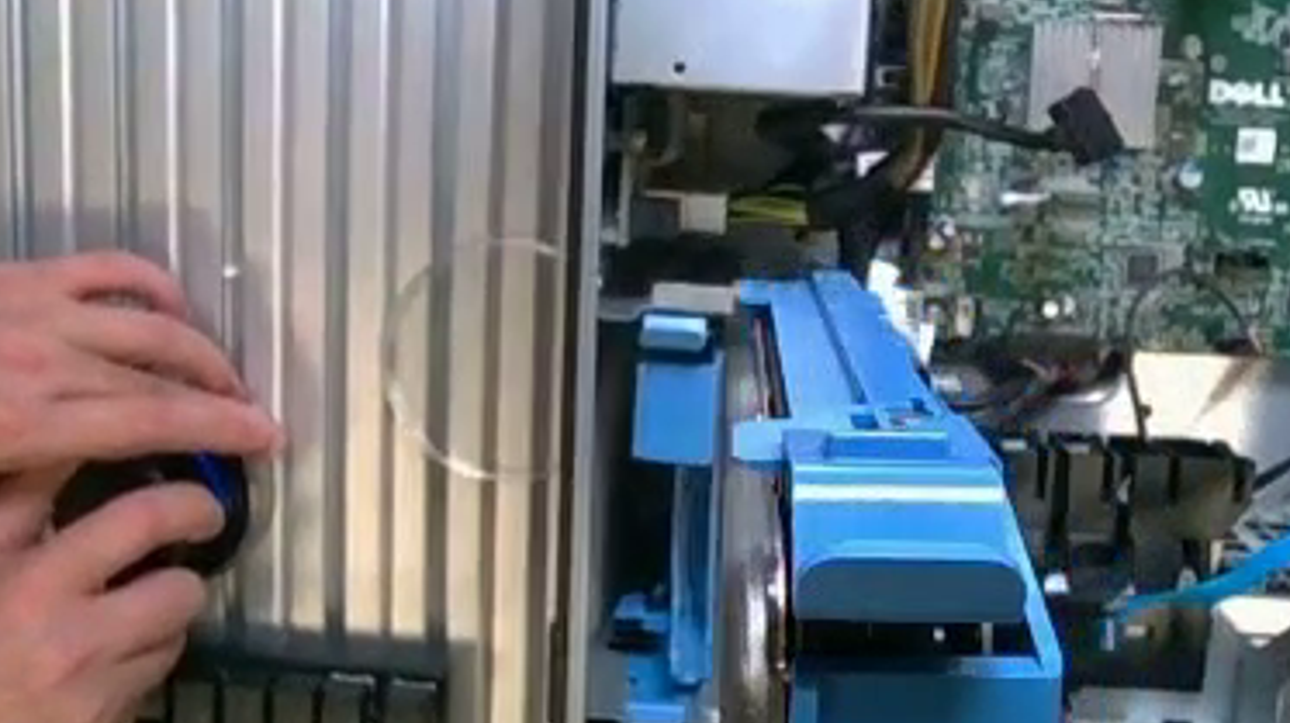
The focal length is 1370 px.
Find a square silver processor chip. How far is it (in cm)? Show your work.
Position in the image: (1104, 50)
Edge pixels: (1032, 77), (1157, 84)
Size in the image = √((1157 - 1032)² + (84 - 77)²) = 125 px
Real size ≈ 4.2 cm
Distance from the camera = focal length × real size / size in the image = 1370 × 4.2 / 125 = 46.0 cm
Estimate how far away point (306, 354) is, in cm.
52.9
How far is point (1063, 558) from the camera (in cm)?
42.6
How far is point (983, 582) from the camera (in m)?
0.093
